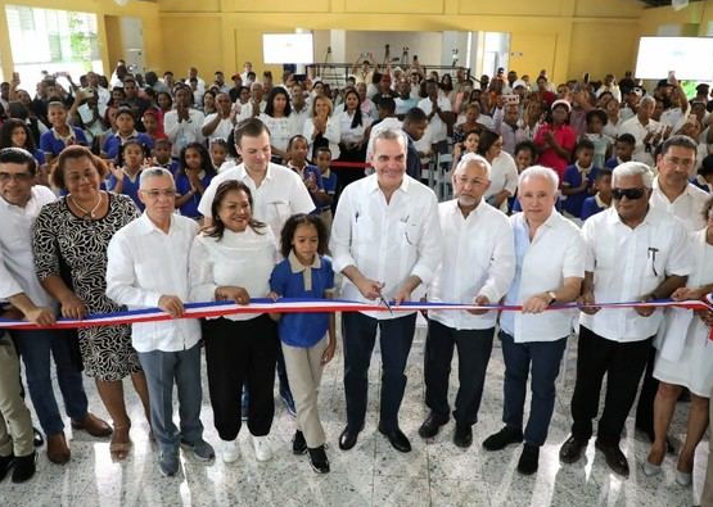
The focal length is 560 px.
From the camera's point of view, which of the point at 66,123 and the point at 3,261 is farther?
the point at 66,123

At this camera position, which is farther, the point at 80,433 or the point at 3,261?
the point at 80,433

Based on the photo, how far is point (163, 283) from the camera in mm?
2769

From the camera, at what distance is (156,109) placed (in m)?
6.35

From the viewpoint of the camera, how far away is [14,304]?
9.17 ft

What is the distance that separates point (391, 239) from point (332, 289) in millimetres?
410

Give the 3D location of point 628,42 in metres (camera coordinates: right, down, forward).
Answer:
(8.88, -6.86, 18.19)

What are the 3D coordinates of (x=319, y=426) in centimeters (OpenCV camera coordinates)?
(-20, 94, 307)

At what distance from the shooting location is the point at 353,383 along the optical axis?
3159 mm

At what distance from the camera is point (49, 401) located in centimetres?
314

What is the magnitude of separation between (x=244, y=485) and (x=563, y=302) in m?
1.91

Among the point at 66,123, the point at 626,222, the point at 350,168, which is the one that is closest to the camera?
the point at 626,222

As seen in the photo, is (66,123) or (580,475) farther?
(66,123)

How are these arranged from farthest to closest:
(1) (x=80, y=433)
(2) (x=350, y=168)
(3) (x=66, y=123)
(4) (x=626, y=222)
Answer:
(2) (x=350, y=168)
(3) (x=66, y=123)
(1) (x=80, y=433)
(4) (x=626, y=222)

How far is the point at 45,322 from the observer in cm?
278

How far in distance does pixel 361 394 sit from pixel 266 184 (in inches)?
52.7

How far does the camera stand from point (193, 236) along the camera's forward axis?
283cm

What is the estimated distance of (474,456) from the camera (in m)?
3.22

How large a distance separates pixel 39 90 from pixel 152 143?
4.84 metres

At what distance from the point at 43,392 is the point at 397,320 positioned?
6.46 ft

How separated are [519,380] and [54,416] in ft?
8.49

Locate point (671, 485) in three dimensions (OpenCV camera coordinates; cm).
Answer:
(168, 124, 299)

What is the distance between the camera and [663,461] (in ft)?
10.3
